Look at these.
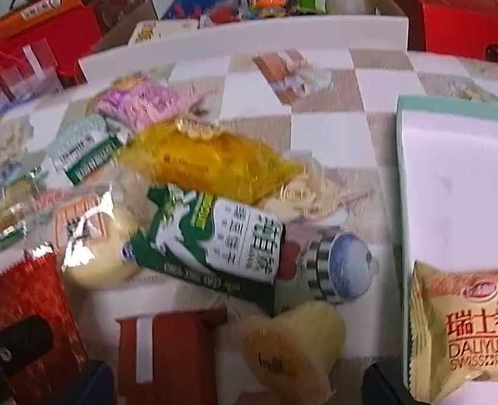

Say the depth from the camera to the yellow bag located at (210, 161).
It's 0.215 meters away.

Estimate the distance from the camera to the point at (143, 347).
0.146 meters from the camera.

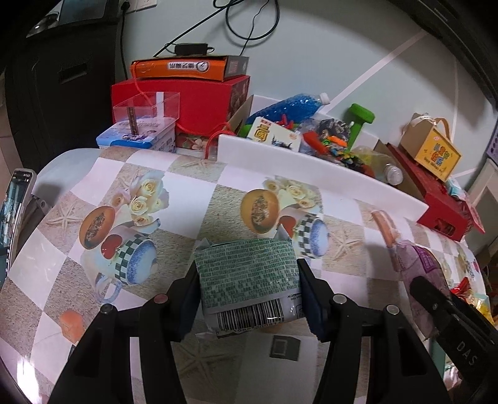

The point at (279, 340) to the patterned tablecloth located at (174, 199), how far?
About 0.164 meters, straight-line.

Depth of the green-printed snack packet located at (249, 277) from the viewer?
That's 0.096 meters.

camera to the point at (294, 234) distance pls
It's roughly 0.189 meters from the lens.

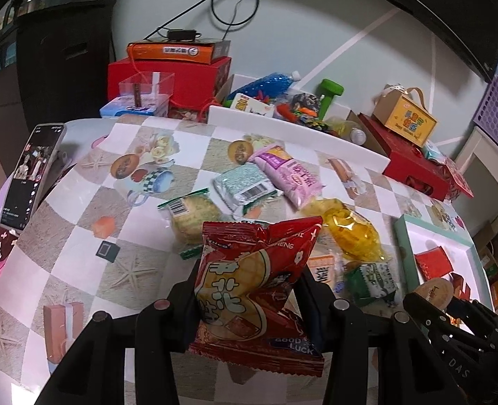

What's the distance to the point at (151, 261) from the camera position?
Somewhere near 0.187 meters.

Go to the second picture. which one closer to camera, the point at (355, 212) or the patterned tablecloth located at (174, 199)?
The nearer one is the patterned tablecloth located at (174, 199).

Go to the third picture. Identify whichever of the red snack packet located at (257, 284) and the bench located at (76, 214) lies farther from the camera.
The bench.

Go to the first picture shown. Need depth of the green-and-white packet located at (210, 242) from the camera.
The depth is 0.171 meters.

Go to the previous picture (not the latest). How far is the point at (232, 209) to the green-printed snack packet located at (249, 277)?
~0.104 meters

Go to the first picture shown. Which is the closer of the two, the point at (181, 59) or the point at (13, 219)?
That would be the point at (13, 219).

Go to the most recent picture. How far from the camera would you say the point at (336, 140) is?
Its depth is about 0.393 meters.

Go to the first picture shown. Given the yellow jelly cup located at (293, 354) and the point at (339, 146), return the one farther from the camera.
That would be the point at (339, 146).

